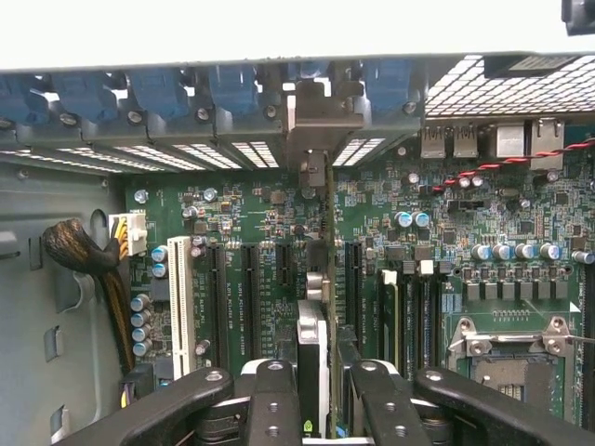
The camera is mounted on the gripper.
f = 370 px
- camera depth of the green motherboard at (231, 232): 22.0 cm
- the gpu at (314, 325) camera depth: 14.2 cm
- the gpu at (314, 325) ↔ the green motherboard at (231, 232) distance: 9.7 cm
- camera depth of pixel (382, 305): 21.3 cm
- depth to pixel (376, 138): 12.3 cm
- pixel (257, 274) distance from lens: 21.9 cm
- farther from camera (pixel (452, 68) vs pixel (192, 176)): Pixel (192, 176)
